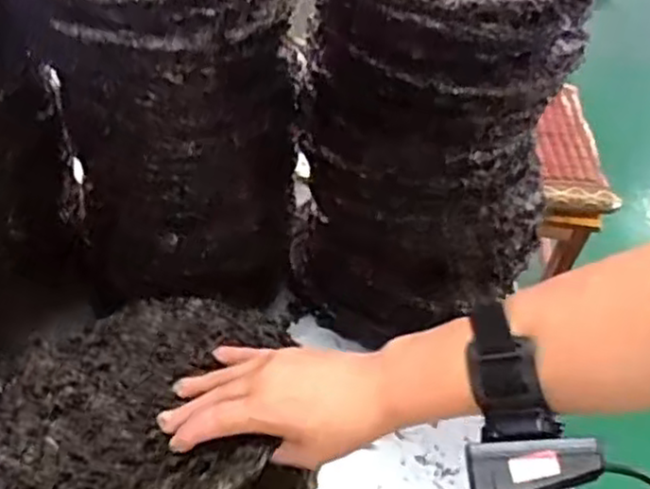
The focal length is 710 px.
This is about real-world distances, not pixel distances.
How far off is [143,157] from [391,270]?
0.791 feet

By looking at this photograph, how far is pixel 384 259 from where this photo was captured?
644 millimetres

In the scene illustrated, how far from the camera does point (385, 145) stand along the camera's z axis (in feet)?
1.85

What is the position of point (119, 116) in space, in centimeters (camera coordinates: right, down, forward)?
(-15.8, -9.9, 53.6)

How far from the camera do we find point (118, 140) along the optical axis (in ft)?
1.86

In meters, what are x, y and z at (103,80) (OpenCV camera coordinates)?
(-0.163, -0.120, 0.508)

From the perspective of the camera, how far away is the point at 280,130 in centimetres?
62.3

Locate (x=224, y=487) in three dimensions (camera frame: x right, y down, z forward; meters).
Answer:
(-0.055, 0.131, 0.396)

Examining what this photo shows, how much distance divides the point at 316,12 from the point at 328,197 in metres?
0.17

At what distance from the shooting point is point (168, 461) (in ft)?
1.39

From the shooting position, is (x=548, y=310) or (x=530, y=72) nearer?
(x=548, y=310)

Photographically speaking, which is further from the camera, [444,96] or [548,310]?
[444,96]

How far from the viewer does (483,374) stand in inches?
15.38

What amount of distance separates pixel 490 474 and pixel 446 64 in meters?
0.28

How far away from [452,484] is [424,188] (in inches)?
10.00

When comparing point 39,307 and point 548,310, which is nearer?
point 548,310

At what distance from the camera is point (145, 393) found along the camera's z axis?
0.48m

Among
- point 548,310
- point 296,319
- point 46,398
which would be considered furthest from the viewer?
point 296,319

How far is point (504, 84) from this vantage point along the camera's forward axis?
50.8 cm

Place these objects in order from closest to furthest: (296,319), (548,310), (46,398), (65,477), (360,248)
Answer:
(548,310)
(65,477)
(46,398)
(360,248)
(296,319)

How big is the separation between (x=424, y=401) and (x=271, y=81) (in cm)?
29.7

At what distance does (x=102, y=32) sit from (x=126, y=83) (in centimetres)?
5.9

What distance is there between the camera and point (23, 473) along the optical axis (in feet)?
1.41
